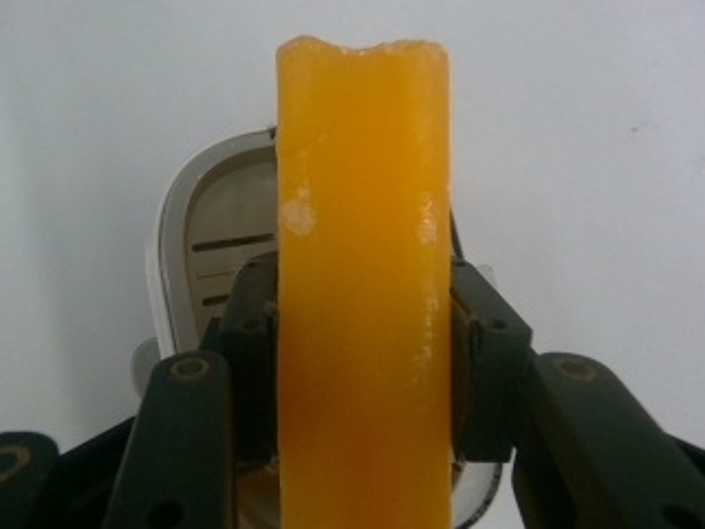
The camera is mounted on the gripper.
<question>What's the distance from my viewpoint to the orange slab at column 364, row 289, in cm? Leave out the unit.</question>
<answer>7.8</answer>
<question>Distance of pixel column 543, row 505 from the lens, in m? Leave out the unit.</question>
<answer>0.069</answer>
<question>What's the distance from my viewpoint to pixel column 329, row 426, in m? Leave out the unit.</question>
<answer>0.078</answer>
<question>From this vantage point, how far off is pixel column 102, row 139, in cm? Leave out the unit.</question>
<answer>17.8</answer>
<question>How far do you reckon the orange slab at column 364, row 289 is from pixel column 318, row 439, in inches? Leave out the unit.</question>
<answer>1.0</answer>
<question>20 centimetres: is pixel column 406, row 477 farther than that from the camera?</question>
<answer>no</answer>
